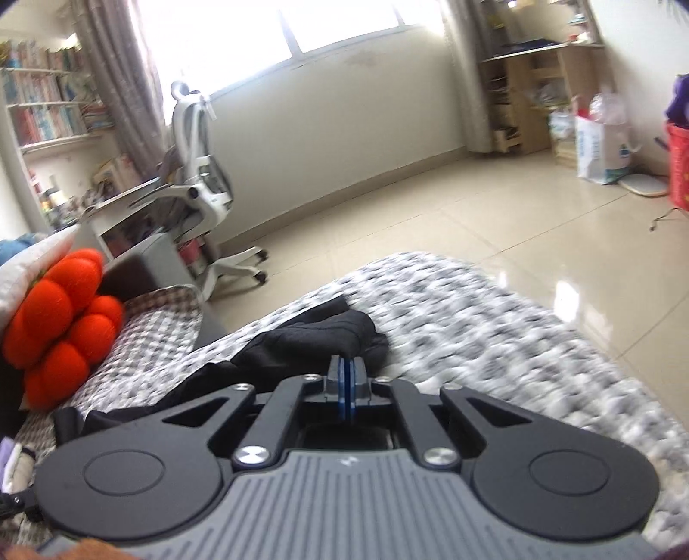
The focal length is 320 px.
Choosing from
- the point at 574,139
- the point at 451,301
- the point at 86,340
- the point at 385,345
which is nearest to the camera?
the point at 385,345

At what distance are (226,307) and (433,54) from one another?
2.151m

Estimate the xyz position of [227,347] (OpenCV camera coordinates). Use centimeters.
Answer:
(-15.0, 7.8, 38.0)

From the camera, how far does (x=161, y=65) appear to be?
1552 mm

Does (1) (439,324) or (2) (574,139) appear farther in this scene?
(2) (574,139)

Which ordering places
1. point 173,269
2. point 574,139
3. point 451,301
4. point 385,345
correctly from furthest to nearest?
1. point 574,139
2. point 173,269
3. point 451,301
4. point 385,345

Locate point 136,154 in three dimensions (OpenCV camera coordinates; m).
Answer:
(-1.424, -0.887, 1.693)

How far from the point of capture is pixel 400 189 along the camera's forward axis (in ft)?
6.578

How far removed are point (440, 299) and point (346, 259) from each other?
1.137m

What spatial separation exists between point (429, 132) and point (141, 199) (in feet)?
6.222

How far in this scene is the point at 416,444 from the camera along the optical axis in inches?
2.38

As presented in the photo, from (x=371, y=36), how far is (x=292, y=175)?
1.169 meters

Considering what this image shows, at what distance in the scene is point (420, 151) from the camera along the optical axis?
2.130m

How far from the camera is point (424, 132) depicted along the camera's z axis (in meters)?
2.067

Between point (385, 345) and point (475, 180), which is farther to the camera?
point (475, 180)

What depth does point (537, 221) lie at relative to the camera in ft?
3.668

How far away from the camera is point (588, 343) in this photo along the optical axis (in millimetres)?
214

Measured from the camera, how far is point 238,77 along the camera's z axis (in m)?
1.751

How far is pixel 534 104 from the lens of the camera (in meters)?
1.616

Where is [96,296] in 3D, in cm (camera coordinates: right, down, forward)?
(-62.6, 2.8, 62.2)

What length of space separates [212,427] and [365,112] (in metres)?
2.264

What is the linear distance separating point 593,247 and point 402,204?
1114 mm

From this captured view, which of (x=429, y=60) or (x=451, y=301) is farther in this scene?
(x=429, y=60)
